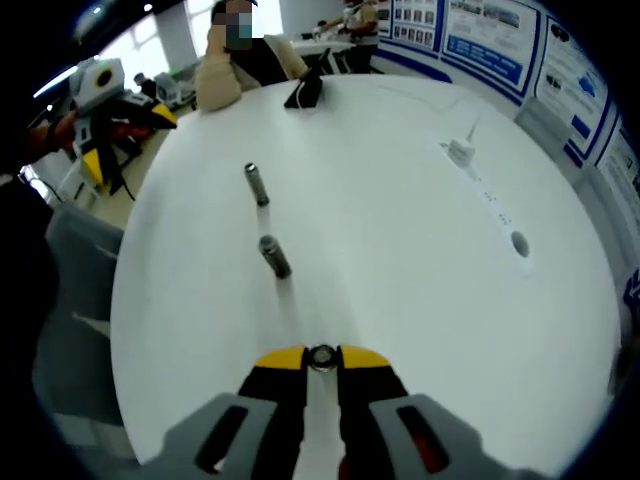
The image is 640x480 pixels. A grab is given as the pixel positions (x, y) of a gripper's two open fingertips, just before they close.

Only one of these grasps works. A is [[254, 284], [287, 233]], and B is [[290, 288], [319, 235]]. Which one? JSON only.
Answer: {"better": "A", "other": "slips"}

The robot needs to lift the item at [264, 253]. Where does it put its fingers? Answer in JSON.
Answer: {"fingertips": [[250, 279], [302, 241]]}

